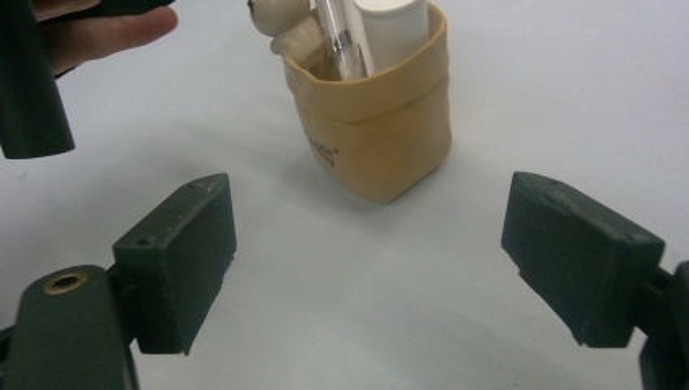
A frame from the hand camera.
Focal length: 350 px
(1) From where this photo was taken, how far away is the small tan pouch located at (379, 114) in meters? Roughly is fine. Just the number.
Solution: 0.14
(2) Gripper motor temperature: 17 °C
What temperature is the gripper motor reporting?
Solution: 17 °C
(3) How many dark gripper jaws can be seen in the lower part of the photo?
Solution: There are two dark gripper jaws.
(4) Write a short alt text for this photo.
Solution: A tan holder filled with small items stands on a white surface in front of two dark gripper jaws.
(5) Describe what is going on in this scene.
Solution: A tan holder with a folded-looking rim stands on a plain white surface, with a clear tube-like item, a white cylinder and a pale rounded object inside. Two dark gripper jaws are open in the foreground. At the upper left, part of a hand is visible beside a dark object.
